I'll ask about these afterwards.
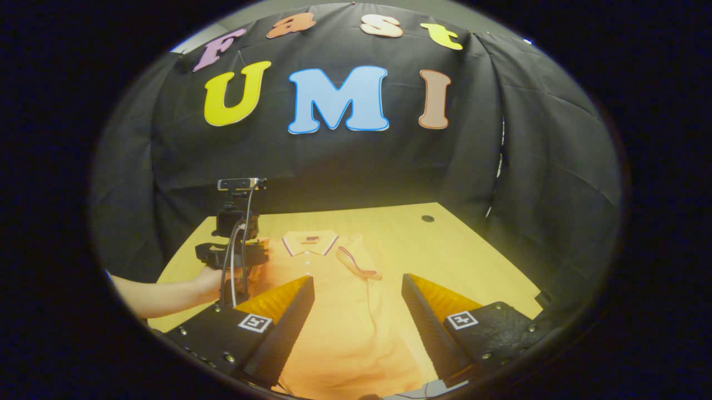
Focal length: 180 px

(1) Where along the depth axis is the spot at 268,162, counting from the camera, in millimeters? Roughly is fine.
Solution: roughly 580 millimetres
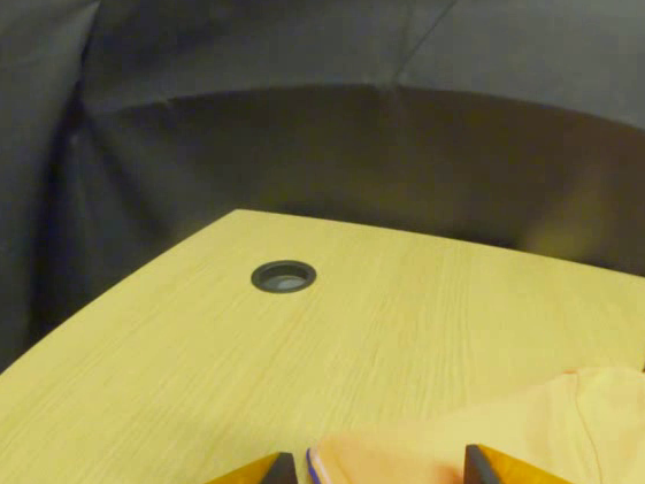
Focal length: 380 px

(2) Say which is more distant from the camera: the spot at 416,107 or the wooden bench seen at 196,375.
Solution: the spot at 416,107
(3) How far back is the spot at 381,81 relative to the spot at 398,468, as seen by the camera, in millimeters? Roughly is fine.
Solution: roughly 227 millimetres
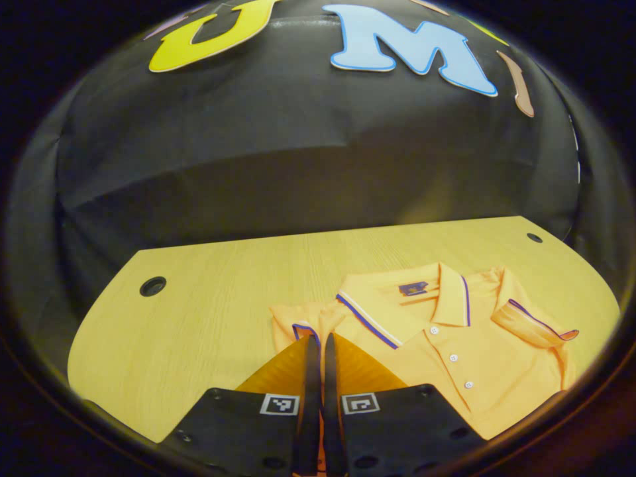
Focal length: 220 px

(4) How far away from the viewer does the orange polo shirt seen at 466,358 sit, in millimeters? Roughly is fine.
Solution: roughly 139 millimetres
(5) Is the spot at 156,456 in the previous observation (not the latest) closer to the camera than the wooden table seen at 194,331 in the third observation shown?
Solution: yes
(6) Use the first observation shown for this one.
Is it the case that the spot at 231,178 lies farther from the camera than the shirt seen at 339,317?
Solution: yes
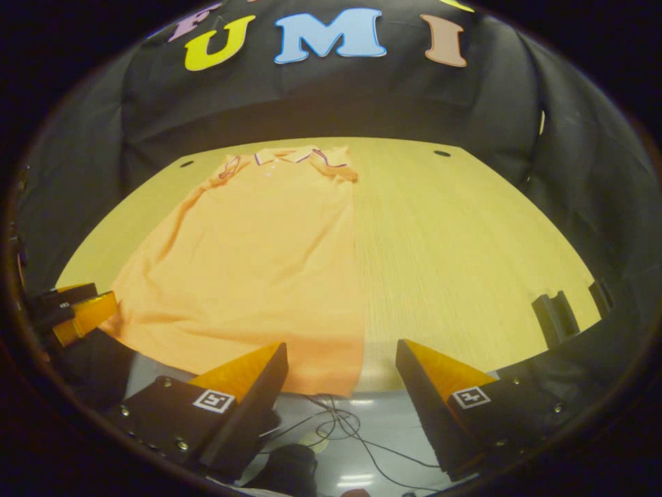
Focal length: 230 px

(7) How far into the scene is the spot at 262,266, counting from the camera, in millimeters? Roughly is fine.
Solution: roughly 242 millimetres
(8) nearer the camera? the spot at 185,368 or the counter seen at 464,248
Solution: the spot at 185,368
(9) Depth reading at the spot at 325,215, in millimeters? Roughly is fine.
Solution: roughly 315 millimetres
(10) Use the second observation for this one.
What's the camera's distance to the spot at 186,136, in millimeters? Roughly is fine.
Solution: roughly 488 millimetres
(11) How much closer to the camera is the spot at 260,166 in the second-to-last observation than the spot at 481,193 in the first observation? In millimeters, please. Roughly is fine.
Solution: 372 millimetres
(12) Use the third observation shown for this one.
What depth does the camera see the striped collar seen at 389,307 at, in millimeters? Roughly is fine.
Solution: roughly 214 millimetres
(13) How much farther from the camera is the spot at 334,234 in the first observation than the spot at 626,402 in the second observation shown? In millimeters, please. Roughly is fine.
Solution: 427 millimetres
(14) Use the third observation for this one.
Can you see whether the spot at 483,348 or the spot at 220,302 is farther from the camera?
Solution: the spot at 220,302
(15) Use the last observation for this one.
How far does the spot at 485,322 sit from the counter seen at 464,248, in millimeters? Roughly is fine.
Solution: roughly 118 millimetres
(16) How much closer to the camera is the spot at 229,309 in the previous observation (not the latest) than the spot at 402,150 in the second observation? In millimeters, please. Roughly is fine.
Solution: 143 millimetres
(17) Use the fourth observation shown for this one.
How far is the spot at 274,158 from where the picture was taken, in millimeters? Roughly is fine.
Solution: roughly 514 millimetres
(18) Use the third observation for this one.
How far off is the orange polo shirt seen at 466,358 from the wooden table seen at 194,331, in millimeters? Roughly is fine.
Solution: roughly 305 millimetres
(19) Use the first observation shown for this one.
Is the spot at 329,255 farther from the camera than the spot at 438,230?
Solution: no
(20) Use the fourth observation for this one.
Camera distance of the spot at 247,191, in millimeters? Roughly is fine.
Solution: roughly 379 millimetres
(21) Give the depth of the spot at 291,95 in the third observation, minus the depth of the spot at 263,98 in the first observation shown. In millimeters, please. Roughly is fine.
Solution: -179 millimetres
